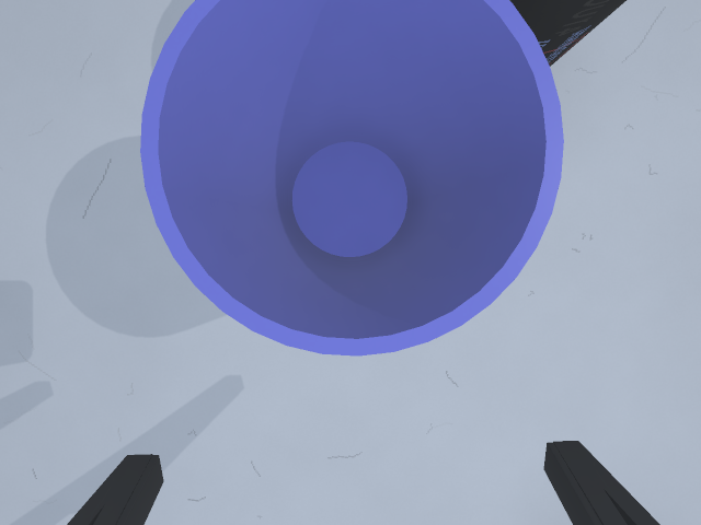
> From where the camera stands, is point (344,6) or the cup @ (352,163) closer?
point (344,6)
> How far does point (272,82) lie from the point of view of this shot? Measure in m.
0.122 meters
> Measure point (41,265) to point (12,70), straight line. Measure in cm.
7.6 centimeters
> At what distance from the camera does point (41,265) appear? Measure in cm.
19.9 centimeters
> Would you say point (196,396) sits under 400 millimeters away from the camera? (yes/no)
yes
